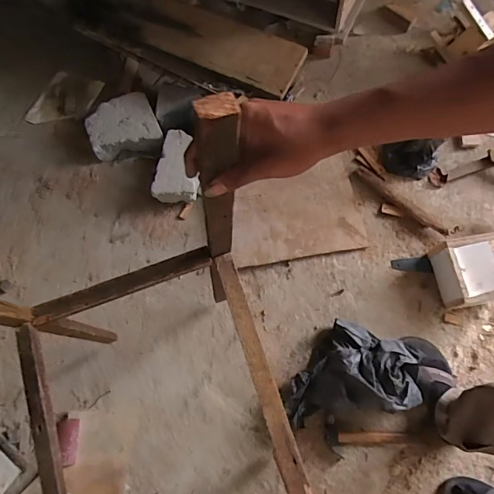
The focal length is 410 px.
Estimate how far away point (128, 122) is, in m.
1.164
